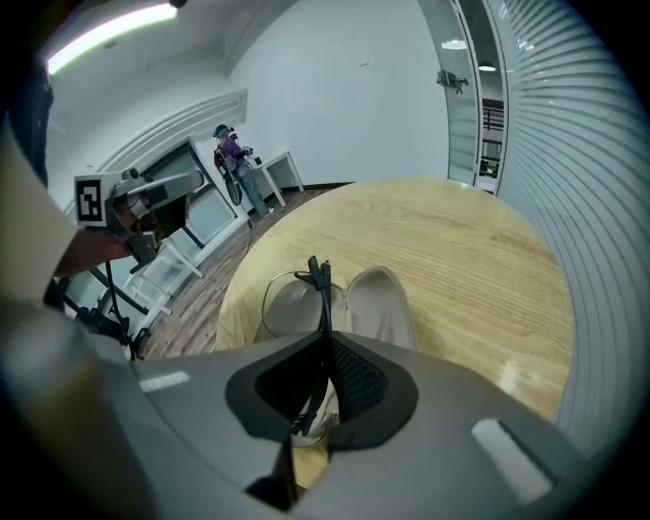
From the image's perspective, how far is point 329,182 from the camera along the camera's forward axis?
84.79 inches

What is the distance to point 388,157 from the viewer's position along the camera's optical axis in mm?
1450

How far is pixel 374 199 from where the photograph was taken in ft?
1.085

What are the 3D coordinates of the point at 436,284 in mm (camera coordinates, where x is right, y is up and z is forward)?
(132, -33, 162)

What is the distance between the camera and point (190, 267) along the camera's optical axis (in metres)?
1.688

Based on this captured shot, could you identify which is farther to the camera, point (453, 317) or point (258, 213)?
point (258, 213)

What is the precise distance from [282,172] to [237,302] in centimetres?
281.8

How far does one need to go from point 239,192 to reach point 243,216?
0.637 metres

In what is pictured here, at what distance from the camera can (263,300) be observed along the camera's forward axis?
239 mm

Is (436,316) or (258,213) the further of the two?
(258,213)

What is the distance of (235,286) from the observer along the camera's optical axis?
0.286m

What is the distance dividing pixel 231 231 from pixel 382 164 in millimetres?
2621

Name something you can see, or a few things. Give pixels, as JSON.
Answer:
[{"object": "glasses", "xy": [321, 289]}]

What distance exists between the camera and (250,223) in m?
2.377

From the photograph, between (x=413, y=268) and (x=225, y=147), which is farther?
(x=225, y=147)

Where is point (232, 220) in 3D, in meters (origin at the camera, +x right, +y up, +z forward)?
(-1.928, 0.743, 2.713)

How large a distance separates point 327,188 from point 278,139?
43.85 inches

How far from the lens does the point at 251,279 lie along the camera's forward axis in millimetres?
282
